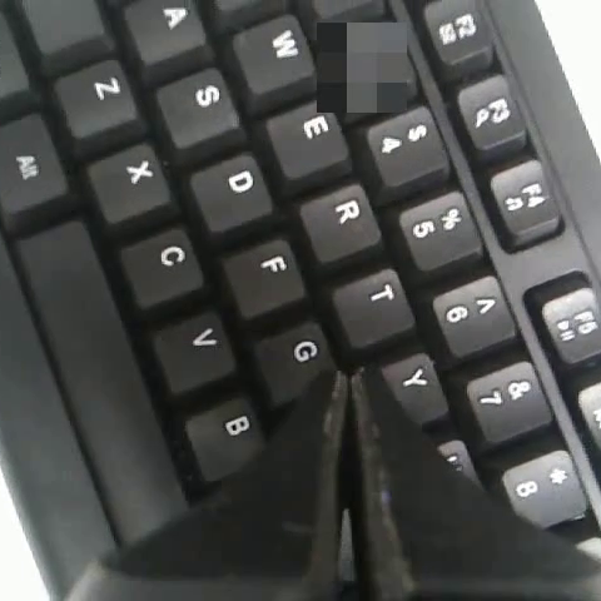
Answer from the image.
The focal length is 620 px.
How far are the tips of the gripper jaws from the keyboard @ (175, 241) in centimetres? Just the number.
5.5
